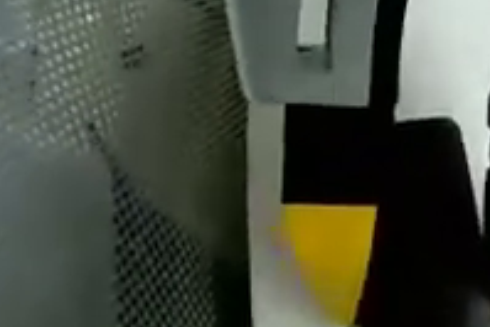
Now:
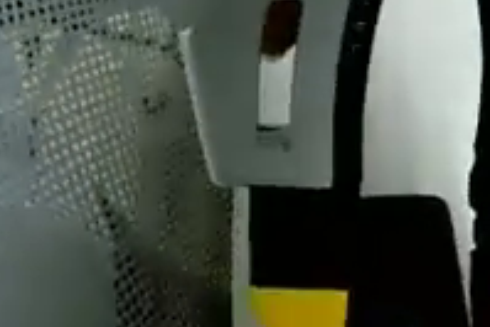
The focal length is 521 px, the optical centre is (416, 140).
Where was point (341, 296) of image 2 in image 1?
[370, 211]
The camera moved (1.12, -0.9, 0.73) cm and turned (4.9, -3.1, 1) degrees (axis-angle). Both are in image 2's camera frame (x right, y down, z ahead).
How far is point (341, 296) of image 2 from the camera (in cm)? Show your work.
In image 1: (370, 211)
Lens distortion: too large to triangulate
Depth ~ 11.4 cm
